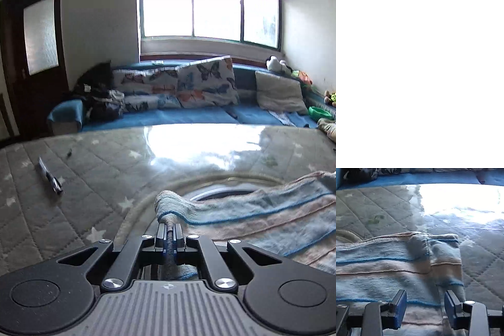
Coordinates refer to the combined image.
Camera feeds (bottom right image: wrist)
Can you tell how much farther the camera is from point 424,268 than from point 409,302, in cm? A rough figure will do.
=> 3
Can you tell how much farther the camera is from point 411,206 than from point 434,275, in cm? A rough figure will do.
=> 14
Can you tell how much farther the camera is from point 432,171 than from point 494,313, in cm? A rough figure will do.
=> 140
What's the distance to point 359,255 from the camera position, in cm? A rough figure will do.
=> 25
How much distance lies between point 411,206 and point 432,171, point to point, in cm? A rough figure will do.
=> 129
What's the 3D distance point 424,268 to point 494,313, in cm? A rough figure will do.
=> 13
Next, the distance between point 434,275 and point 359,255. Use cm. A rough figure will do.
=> 11
